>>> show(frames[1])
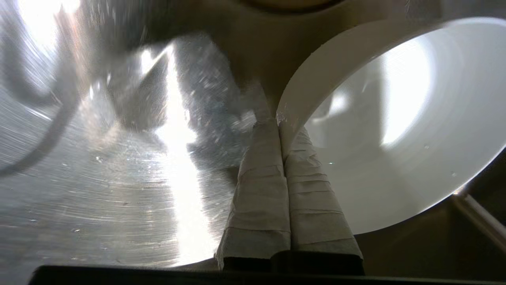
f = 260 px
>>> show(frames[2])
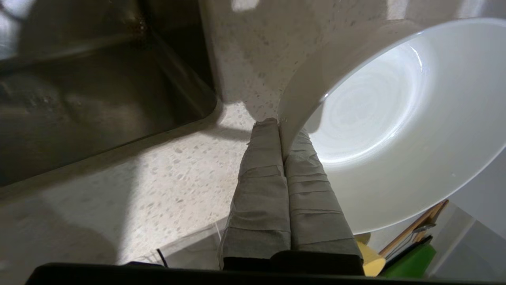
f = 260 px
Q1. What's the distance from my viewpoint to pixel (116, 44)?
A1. about 32.5 centimeters

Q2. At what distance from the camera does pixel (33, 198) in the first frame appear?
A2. about 15.7 centimeters

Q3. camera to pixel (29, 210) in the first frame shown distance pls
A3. about 15.9 centimeters

